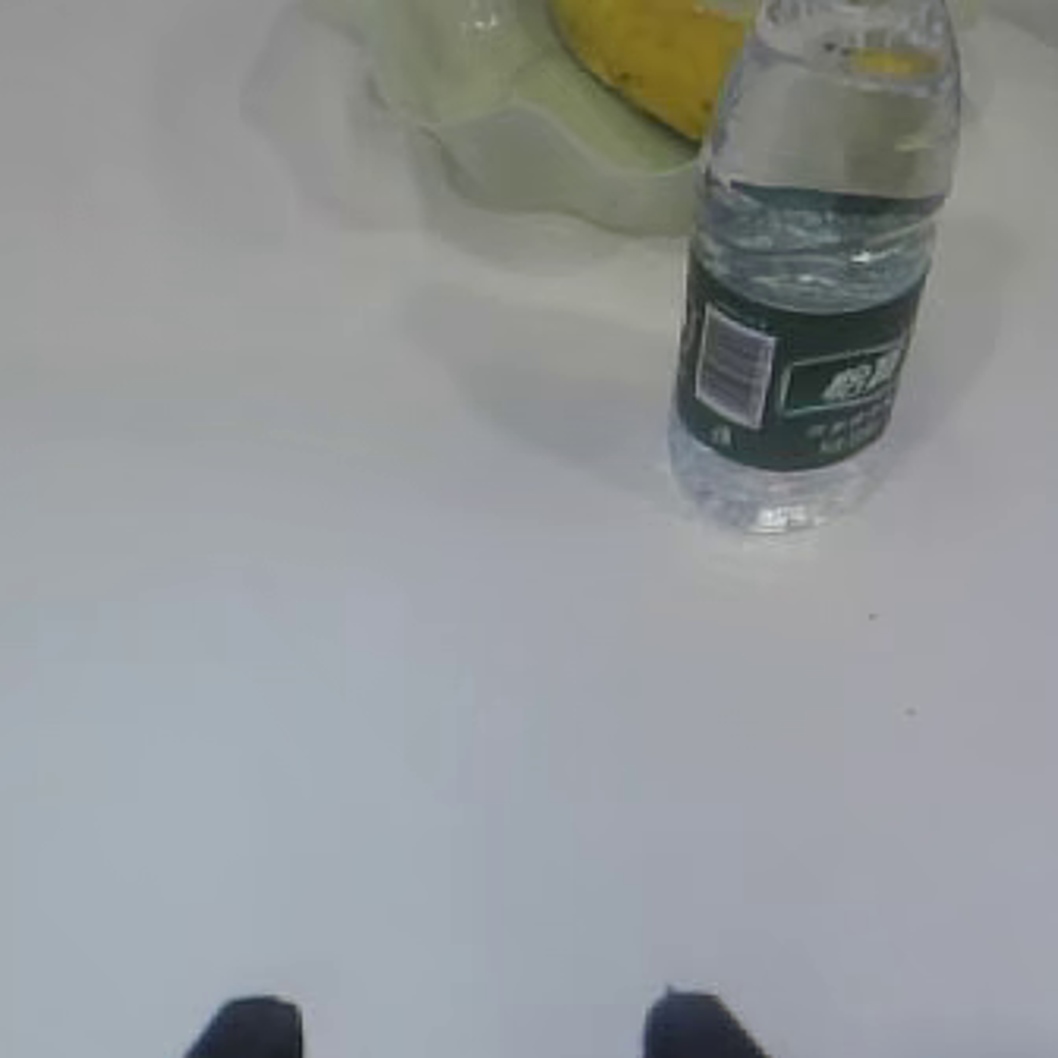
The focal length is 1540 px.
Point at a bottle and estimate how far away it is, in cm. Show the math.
Location: (836, 121)
Endpoints: (695, 234), (923, 280)
Apparent span = sqrt((923 - 695)^2 + (280 - 234)^2) = 233 px
Actual span: about 5.6 cm
Distance = focal length * actual span / apparent span = 1540 * 5.6 / 233 = 37.0 cm
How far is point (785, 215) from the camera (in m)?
0.358
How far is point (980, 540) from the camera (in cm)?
43.8
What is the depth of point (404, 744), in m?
0.403
